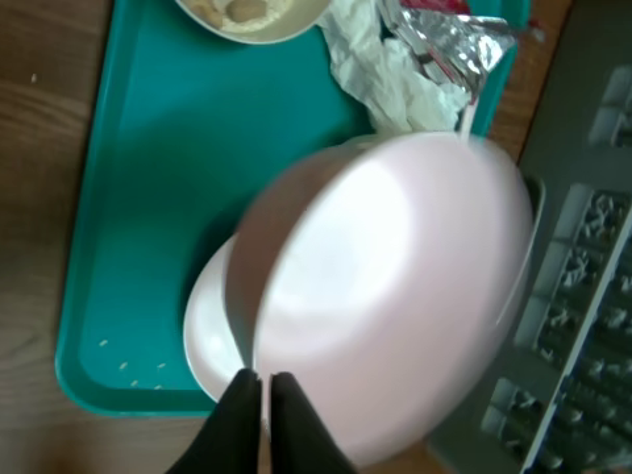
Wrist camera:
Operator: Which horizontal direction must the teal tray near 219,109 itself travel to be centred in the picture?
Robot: right
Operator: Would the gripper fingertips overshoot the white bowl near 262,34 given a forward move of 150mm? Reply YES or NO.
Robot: NO
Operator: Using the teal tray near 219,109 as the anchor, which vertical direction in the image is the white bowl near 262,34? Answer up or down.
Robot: up
